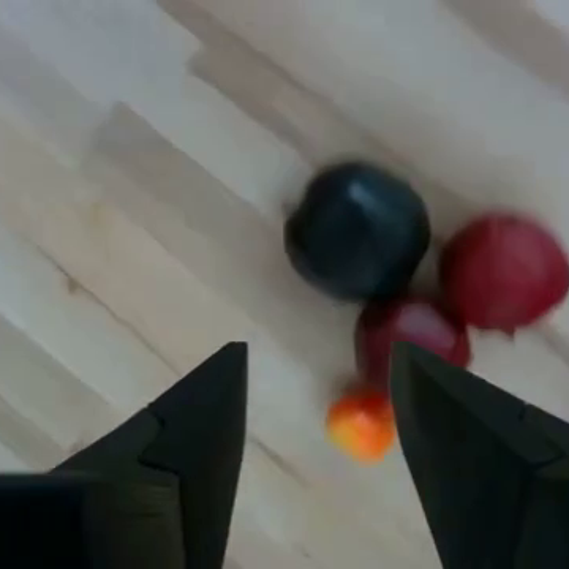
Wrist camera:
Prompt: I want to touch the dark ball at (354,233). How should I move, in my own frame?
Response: 1.7cm right; 0.6cm up; 8.8cm forward

